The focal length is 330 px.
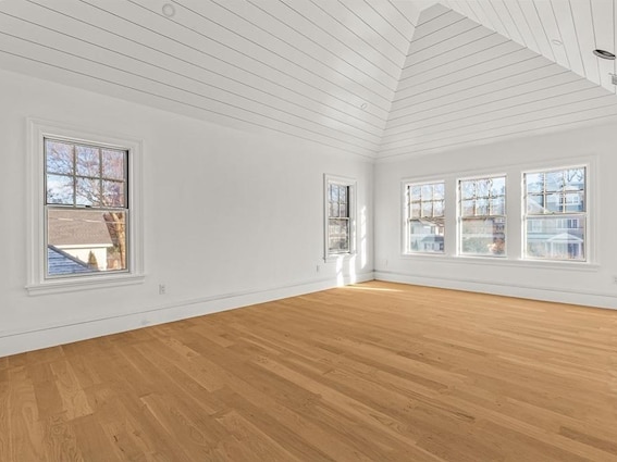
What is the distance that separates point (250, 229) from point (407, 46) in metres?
3.30

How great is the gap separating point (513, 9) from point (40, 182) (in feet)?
14.5

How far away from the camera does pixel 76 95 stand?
3270mm

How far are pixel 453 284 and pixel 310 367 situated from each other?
14.1ft

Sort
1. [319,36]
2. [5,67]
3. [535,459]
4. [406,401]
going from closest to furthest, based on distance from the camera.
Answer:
1. [535,459]
2. [406,401]
3. [5,67]
4. [319,36]

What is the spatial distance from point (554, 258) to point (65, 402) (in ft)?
20.2

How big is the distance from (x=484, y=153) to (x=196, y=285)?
16.8 feet

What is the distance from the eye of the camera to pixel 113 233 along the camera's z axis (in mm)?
3630

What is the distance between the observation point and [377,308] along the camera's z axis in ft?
15.1

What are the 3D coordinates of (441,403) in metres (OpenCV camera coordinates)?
(0.83, 1.09, 2.07)

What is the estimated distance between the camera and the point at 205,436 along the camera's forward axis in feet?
5.72

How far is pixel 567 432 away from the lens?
179cm

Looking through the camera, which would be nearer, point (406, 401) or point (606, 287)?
point (406, 401)

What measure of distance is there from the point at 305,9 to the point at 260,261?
328 centimetres

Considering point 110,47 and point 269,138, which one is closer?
point 110,47

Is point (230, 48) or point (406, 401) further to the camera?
point (230, 48)

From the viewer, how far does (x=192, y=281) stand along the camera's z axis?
4175 millimetres

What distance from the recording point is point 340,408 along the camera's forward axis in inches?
79.5

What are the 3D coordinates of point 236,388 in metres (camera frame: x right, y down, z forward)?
(-0.50, 1.10, 2.27)

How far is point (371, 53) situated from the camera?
423 cm

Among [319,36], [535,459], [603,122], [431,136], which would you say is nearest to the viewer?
[535,459]

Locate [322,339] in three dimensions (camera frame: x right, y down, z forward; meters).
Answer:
(0.14, 1.10, 3.30)

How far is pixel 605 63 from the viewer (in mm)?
3005
